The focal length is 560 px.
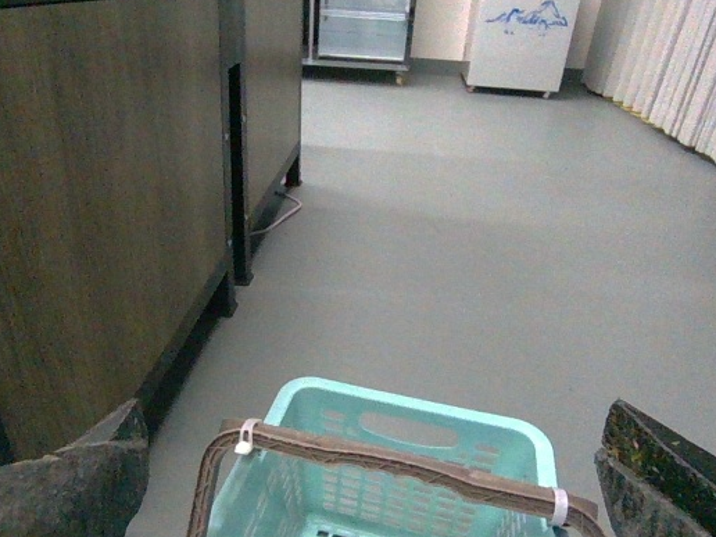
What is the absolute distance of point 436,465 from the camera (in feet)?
1.176

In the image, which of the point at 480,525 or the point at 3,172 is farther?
the point at 480,525

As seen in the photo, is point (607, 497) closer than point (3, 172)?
Yes

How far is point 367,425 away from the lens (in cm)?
61.5

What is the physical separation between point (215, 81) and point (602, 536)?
837 millimetres

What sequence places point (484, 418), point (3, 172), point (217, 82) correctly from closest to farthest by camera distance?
point (3, 172) < point (484, 418) < point (217, 82)

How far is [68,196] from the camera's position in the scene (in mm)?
508

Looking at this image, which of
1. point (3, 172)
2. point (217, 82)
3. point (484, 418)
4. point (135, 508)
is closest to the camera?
point (135, 508)

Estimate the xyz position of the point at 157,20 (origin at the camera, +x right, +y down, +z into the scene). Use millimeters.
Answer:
(-243, -300, 669)

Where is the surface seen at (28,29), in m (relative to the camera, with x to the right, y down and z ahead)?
(-0.263, -0.191, 0.434)

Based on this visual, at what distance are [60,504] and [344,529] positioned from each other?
0.635 m

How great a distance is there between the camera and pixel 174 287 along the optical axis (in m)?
0.807

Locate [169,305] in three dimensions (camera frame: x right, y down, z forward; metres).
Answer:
(-0.275, 0.055, 0.794)

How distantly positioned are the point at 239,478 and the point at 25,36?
0.397m

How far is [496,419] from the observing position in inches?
22.80

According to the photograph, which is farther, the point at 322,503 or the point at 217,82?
the point at 217,82

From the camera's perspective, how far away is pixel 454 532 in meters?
0.611

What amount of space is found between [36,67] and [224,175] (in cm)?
55.6

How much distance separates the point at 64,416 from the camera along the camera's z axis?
1.729 ft

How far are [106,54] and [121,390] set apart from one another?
0.380m

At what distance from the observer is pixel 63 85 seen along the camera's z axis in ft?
1.597

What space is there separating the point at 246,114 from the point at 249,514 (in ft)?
2.609

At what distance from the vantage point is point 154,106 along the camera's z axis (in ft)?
2.233
